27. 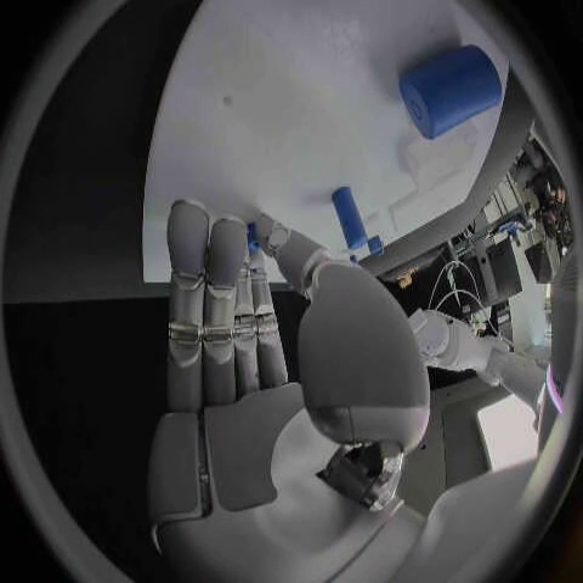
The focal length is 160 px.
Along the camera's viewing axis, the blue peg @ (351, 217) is 113 mm out.
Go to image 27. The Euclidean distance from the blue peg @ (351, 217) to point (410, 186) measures 106 mm.
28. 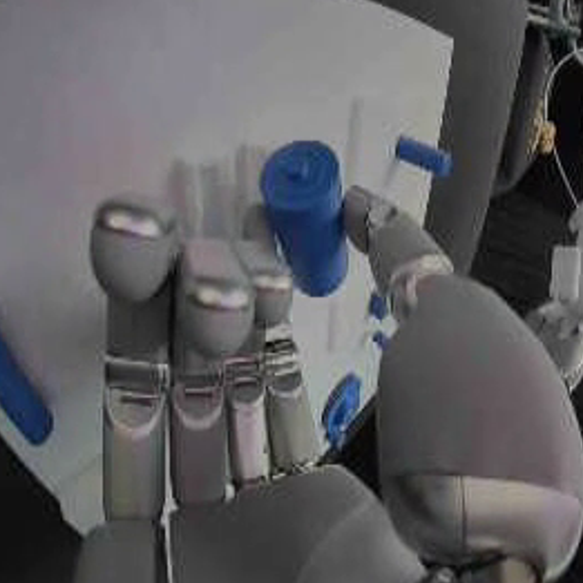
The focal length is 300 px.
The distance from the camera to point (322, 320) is 234 mm.
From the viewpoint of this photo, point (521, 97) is 939 mm away.
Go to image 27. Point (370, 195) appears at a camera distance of 145 mm.
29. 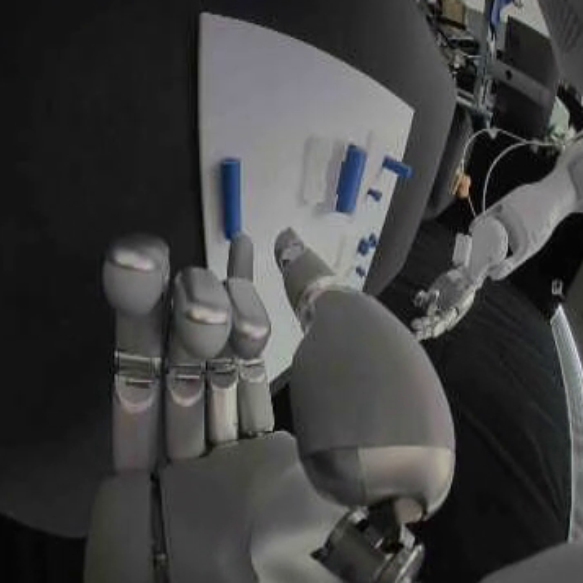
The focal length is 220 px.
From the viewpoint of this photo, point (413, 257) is 1831 mm away.
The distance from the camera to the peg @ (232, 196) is 145 mm.
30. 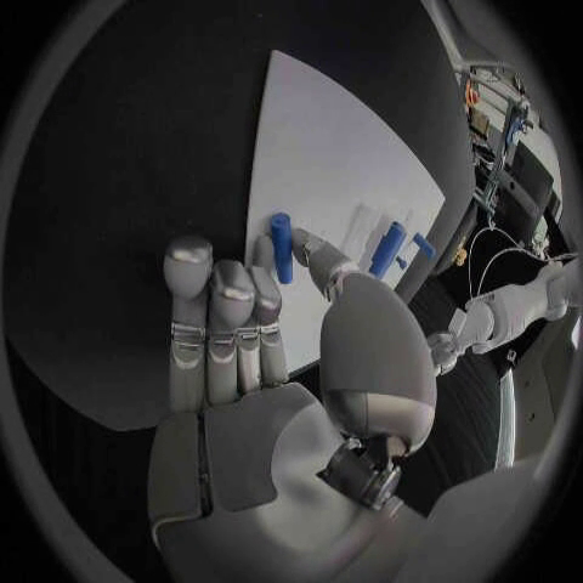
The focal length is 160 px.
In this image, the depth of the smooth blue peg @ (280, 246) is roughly 119 mm.
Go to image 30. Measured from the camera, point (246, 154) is 86 mm away.
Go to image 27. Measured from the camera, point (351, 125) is 78 mm away.
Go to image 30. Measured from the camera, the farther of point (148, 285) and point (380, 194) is point (380, 194).
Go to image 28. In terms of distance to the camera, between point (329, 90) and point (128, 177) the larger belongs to point (329, 90).
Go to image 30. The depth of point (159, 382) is 182 mm.
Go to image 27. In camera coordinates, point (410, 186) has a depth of 138 mm.
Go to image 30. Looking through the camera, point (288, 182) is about 104 mm away.
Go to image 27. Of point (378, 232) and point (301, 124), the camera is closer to point (301, 124).
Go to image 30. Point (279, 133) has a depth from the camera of 81 mm.
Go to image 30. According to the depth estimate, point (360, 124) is 92 mm from the camera.
